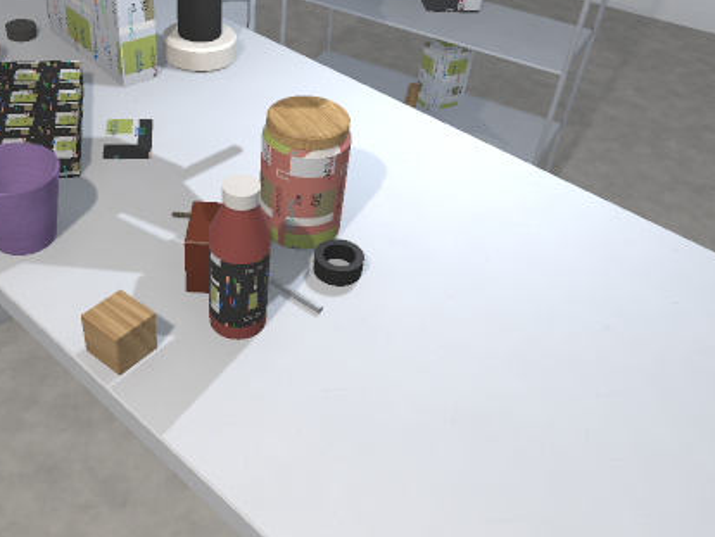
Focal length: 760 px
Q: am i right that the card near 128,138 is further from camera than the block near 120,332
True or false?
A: true
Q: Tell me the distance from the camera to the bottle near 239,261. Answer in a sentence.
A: That's 59.3 cm.
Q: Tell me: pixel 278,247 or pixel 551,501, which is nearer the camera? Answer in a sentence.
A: That's pixel 551,501.
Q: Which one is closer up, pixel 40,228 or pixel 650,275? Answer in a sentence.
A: The closer one is pixel 40,228.
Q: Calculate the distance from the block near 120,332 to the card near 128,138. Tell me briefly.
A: About 35.3 cm.
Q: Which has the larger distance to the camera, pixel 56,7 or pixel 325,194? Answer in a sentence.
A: It would be pixel 56,7.
